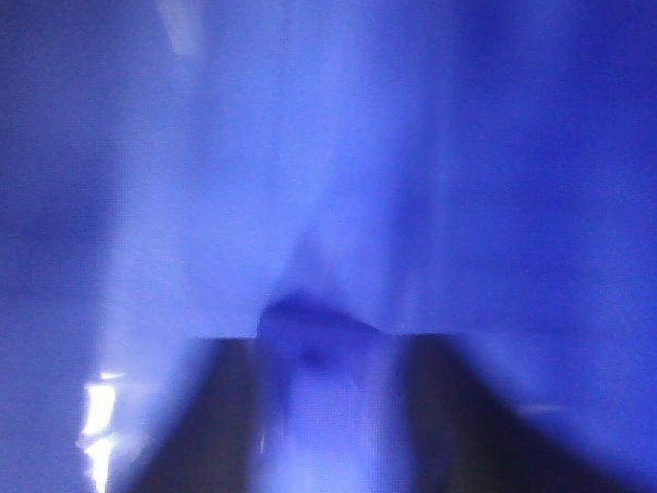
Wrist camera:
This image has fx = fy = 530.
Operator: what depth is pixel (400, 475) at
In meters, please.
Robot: 0.182 meters.
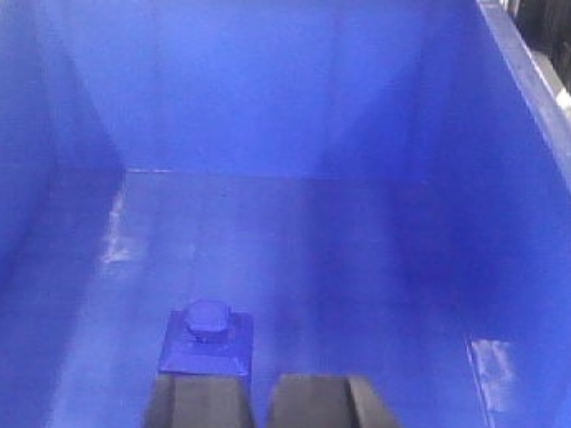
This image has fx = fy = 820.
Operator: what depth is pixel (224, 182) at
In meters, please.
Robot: 0.657 meters.
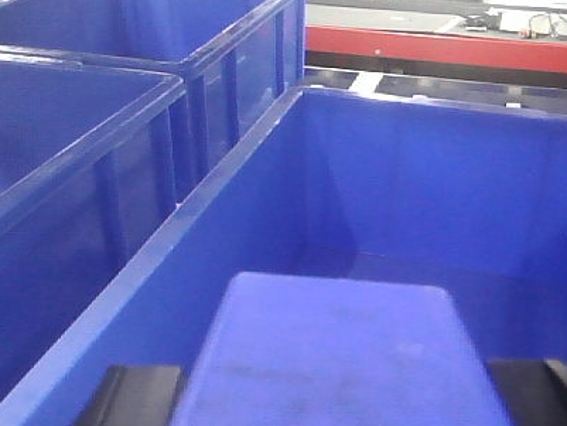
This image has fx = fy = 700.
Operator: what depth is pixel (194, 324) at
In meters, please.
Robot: 0.466 meters.
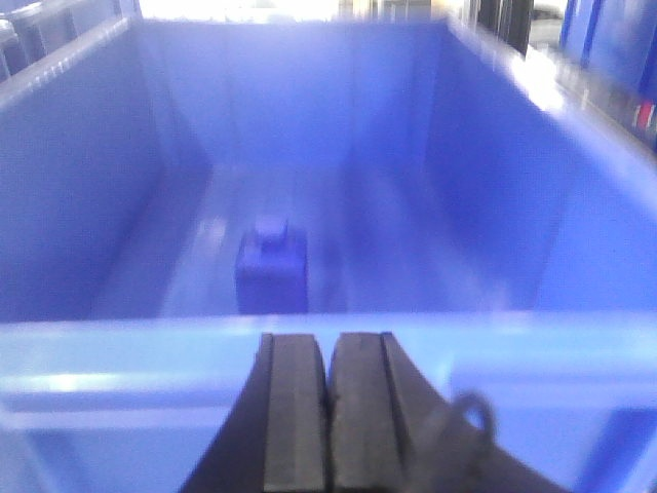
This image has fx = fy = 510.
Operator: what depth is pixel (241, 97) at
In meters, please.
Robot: 0.553 meters.
